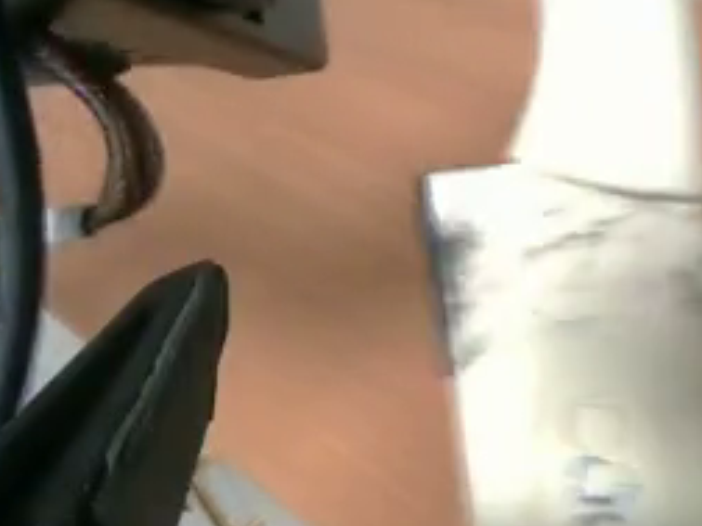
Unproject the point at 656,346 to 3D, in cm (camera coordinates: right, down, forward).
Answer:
(4.5, 1.2, 13.0)

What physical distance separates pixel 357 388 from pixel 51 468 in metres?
0.477

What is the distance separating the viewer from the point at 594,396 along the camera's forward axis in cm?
13.2

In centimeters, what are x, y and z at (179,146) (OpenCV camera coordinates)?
(-14.1, -9.9, 82.0)

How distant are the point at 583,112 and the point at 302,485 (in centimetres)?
41.5

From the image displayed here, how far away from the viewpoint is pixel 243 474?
53.4cm

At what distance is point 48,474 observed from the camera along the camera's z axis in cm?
8.6

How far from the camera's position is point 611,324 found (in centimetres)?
13.2

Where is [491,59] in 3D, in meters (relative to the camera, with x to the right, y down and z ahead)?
(0.127, -0.180, 0.806)

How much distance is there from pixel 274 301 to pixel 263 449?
12.6 centimetres

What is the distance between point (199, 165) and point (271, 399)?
0.286 meters

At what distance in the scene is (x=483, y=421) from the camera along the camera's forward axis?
5.47 inches

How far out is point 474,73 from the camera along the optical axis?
0.793m

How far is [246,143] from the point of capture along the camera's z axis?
2.632 ft

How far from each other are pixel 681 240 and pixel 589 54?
0.103 ft

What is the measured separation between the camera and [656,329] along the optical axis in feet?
0.427

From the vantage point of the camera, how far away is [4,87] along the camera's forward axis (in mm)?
134
